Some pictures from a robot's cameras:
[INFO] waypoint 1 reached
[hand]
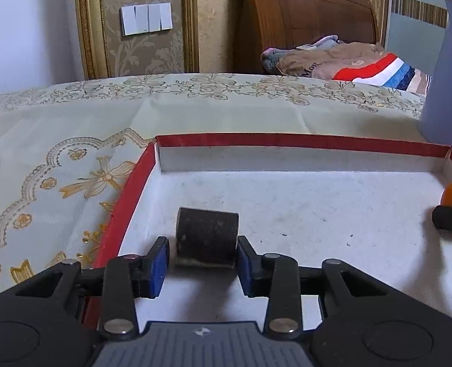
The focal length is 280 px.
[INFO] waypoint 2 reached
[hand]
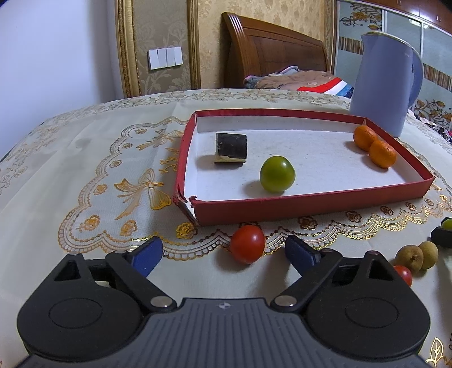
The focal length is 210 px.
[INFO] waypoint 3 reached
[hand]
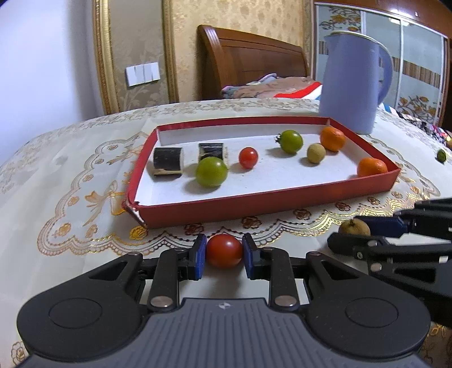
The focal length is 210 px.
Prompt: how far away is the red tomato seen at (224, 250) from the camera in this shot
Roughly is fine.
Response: The camera depth at the red tomato seen at (224, 250) is 5 in.

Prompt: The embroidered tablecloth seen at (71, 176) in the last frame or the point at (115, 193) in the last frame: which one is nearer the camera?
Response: Of the embroidered tablecloth seen at (71, 176) in the last frame and the point at (115, 193) in the last frame, the shallower in depth is the point at (115, 193) in the last frame.

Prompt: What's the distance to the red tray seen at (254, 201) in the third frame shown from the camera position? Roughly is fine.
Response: From the look of it, the red tray seen at (254, 201) in the third frame shown is 7 in from the camera.

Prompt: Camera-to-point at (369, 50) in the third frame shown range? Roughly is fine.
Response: From the look of it, the point at (369, 50) in the third frame shown is 12 in from the camera.

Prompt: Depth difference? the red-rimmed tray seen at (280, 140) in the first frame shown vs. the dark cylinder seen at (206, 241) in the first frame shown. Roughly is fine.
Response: The distance from the camera to the red-rimmed tray seen at (280, 140) in the first frame shown minus the distance to the dark cylinder seen at (206, 241) in the first frame shown comes out to 4 in.

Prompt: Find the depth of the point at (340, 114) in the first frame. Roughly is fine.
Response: The image puts the point at (340, 114) in the first frame at a depth of 15 in.

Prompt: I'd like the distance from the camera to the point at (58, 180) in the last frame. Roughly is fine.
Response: The image puts the point at (58, 180) in the last frame at a depth of 11 in.

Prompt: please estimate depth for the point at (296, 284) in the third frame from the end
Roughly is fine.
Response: The point at (296, 284) in the third frame from the end is at a depth of 3 in.

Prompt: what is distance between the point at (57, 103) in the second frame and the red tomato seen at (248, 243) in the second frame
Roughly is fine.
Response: Straight-line distance, the point at (57, 103) in the second frame to the red tomato seen at (248, 243) in the second frame: 35 in.

